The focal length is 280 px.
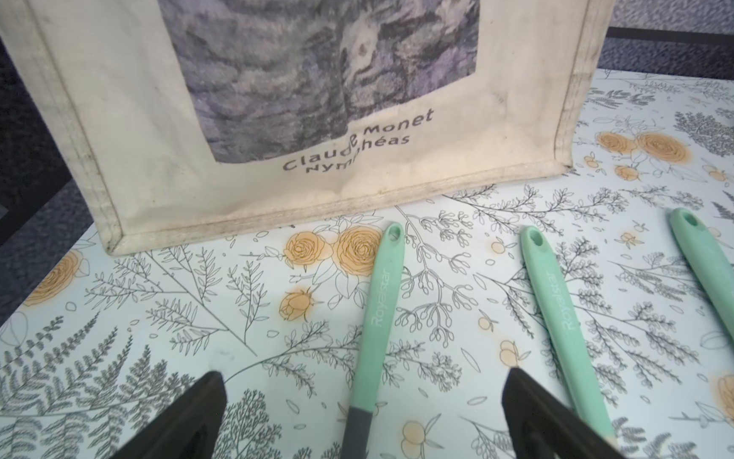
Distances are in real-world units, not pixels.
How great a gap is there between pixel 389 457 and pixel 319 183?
152 mm

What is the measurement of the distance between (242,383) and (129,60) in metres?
0.161

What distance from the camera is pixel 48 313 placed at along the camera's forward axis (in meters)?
0.177

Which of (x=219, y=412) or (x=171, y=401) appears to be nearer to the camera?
(x=219, y=412)

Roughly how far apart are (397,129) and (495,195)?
104 millimetres

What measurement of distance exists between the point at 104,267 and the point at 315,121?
18.2 cm

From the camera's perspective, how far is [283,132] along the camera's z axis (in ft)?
0.460

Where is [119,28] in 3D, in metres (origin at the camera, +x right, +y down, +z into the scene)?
(-0.110, -0.083, 0.121)

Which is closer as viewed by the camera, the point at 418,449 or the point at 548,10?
the point at 418,449

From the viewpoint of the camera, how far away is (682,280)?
0.194 meters

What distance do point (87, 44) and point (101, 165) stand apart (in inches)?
2.65

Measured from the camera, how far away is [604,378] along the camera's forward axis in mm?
162

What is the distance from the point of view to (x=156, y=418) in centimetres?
6.8

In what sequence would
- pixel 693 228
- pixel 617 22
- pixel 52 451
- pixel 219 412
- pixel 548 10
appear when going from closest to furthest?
pixel 219 412
pixel 52 451
pixel 548 10
pixel 693 228
pixel 617 22

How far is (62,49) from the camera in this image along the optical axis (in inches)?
4.91

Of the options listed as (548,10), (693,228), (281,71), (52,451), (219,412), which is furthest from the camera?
(693,228)

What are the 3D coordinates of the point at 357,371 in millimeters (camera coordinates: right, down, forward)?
(-5, 71, 155)

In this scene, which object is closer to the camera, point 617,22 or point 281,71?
point 281,71

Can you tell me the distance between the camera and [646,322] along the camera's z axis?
179 mm

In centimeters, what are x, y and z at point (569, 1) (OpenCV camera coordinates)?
(12.0, -12.7, 16.9)

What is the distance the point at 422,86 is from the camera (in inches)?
6.60

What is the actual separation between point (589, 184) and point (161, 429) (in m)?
0.301

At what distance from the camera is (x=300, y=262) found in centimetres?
19.8
